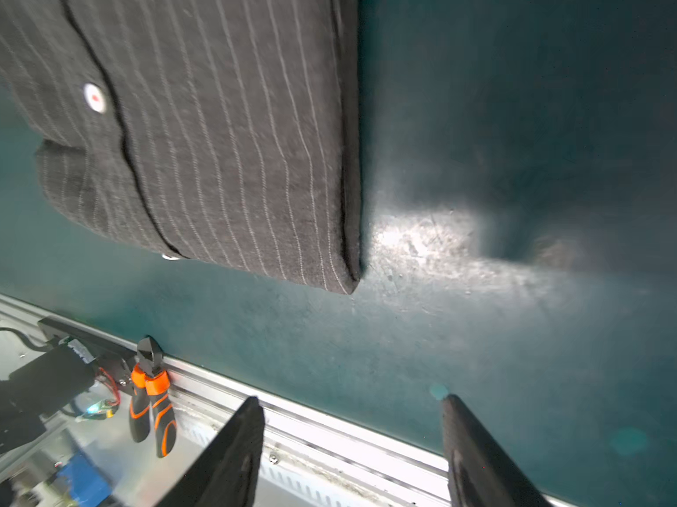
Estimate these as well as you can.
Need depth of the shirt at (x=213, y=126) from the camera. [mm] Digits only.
122
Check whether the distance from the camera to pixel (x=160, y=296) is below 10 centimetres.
no
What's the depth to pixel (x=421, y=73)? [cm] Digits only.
11.3
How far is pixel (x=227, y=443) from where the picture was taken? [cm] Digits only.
7.4
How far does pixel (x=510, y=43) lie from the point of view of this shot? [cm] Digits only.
9.8
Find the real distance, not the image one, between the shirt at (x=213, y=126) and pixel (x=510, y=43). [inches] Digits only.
4.5
